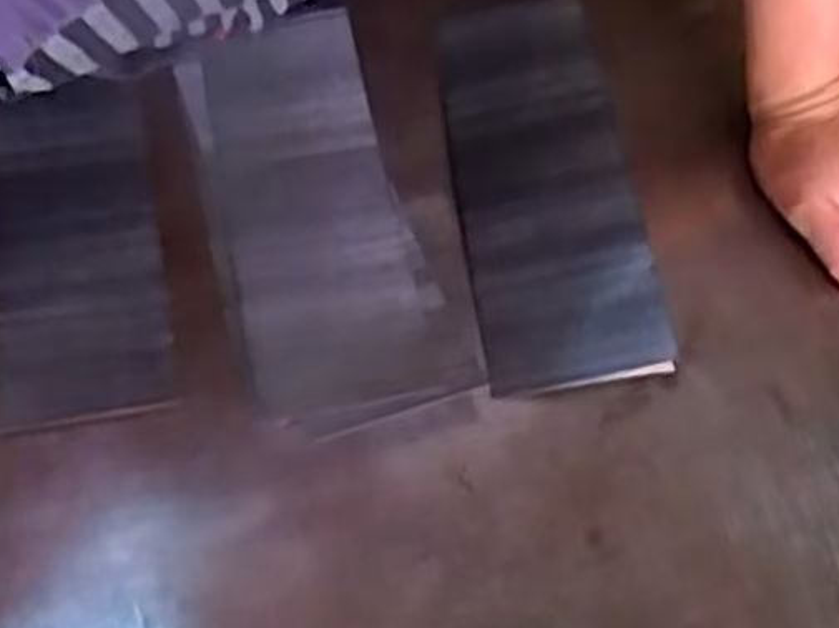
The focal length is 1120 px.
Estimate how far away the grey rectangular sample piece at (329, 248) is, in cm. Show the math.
Endpoints: (260, 34), (384, 418)
Actual size ~ 18.6 cm
Size in the image = sqrt((384 - 260)**2 + (418 - 34)**2) = 404 px
Depth = focal length * actual size / size in the image = 1120 * 18.6 / 404 = 51.6 cm
